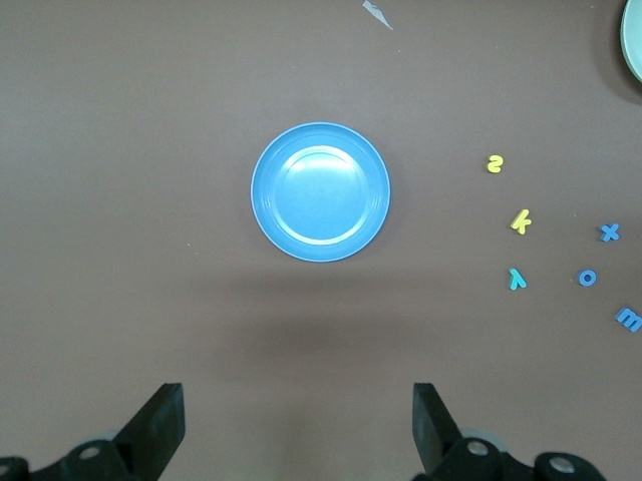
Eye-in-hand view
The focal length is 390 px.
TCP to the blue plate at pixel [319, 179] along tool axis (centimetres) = 41.2
